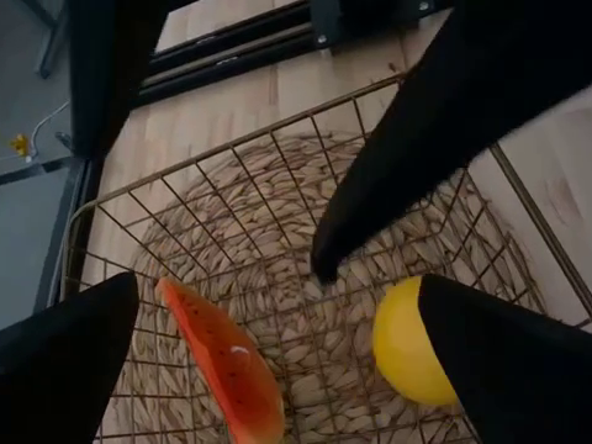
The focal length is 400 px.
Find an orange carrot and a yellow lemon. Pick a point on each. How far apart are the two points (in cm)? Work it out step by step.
Orange carrot: pixel (225, 369), depth ≈ 27.3 cm
Yellow lemon: pixel (407, 348), depth ≈ 23.1 cm
Offset in the image plane ≈ 11.2 cm
Depth offset = 27.3 - 23.1 = 4.2 cm
Total distance = sqrt(offset in the image plane^2 + depth offset^2) = sqrt(11.2^2 + 4.2^2) = 12.0 cm
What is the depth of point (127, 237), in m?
0.457
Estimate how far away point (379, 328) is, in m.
0.244
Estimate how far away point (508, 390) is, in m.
0.077
